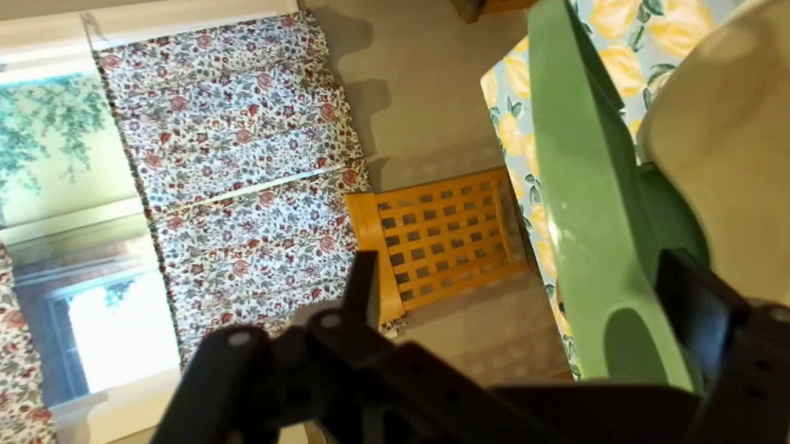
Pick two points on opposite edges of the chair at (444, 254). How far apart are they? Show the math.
Actual span ≈ 37.4 cm
Edges: (425, 184), (456, 294)
Span in the image = √((456 − 425)² + (294 − 184)²) = 114 px
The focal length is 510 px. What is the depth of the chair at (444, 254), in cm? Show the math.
Depth = focal length × actual span ÷ span in the image = 510 × 37.4 ÷ 114 = 167.3 cm
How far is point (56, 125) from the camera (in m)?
1.569
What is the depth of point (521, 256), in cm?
174.9
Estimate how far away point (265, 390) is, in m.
0.111
